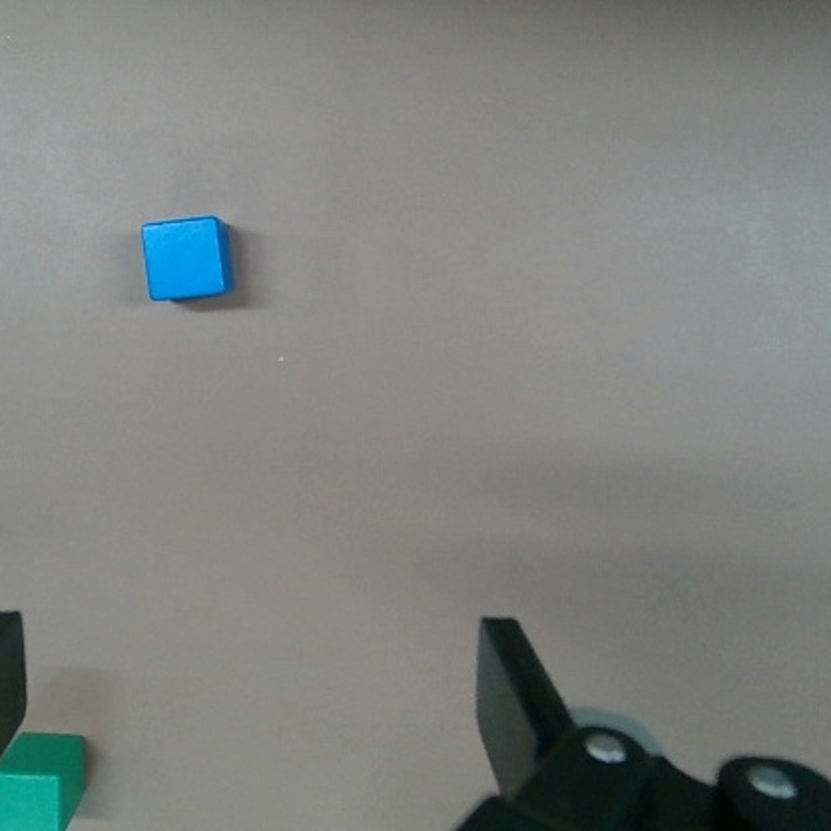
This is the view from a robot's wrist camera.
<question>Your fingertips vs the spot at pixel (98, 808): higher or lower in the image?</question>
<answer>Higher</answer>
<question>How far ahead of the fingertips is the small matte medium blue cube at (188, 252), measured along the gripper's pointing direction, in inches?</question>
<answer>13.5 in</answer>
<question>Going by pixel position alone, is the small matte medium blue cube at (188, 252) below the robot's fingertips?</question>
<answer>No</answer>
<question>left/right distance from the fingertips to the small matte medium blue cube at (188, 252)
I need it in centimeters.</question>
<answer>Left by 6.4 cm</answer>
